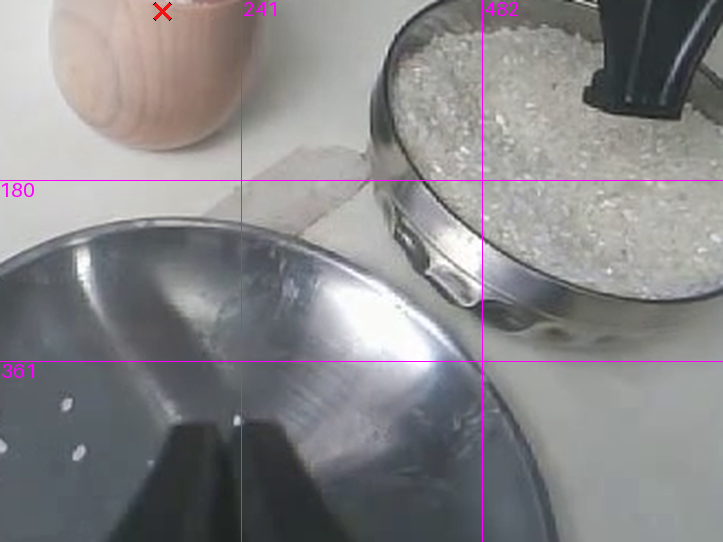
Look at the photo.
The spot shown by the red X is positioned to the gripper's left.
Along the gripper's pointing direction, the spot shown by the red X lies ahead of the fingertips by 238 mm.
